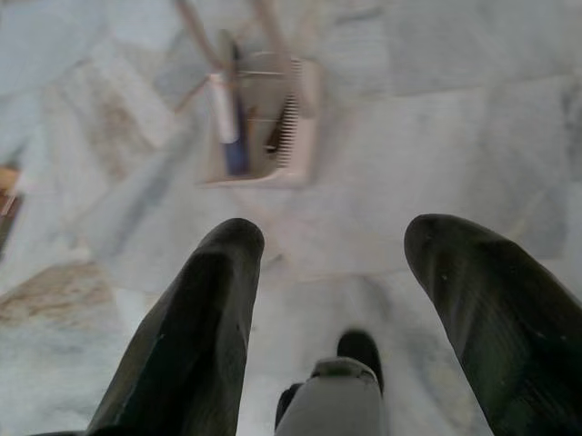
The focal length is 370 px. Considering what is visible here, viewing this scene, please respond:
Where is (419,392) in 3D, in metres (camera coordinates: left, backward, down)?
(-0.218, -0.635, 0.305)

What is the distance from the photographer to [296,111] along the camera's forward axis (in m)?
0.67

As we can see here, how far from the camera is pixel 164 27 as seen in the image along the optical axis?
35.04 inches

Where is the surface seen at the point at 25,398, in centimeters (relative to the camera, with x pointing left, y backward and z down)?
(57.3, -77.9, 38.5)

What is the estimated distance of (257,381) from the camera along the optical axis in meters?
0.69

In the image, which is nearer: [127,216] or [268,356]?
[268,356]

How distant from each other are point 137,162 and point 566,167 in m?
0.88

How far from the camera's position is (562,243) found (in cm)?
64.5

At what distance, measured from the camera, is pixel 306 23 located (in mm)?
839

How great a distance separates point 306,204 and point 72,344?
1.917 feet

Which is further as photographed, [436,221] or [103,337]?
[103,337]

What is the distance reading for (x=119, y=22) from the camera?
91.5 centimetres

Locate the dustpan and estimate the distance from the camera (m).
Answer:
(264,128), 0.767 m

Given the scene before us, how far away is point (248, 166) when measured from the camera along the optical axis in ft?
2.33

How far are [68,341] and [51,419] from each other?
0.15 m

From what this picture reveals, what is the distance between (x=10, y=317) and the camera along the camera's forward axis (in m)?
0.82

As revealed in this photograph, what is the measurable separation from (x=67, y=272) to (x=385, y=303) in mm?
692

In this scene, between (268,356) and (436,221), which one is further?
(268,356)
